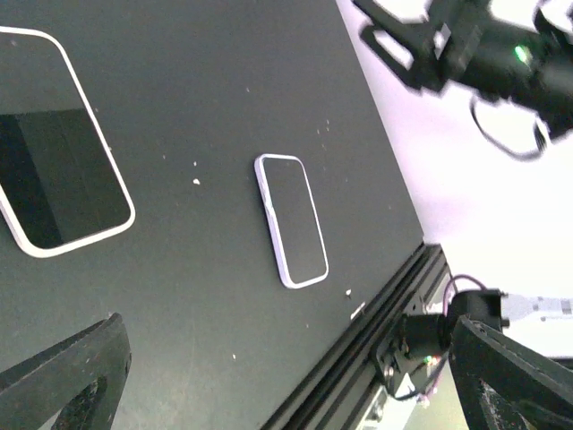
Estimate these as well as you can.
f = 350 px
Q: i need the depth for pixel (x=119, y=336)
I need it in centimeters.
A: The depth is 9.1cm.
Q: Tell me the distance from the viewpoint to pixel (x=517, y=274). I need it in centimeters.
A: Maybe 71.2cm.
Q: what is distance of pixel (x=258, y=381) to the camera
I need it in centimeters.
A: That's 32.5cm.
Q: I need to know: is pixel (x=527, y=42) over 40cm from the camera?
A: No.
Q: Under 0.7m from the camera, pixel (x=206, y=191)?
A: Yes.
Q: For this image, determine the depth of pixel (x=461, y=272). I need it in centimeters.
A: Depth: 77.5cm.
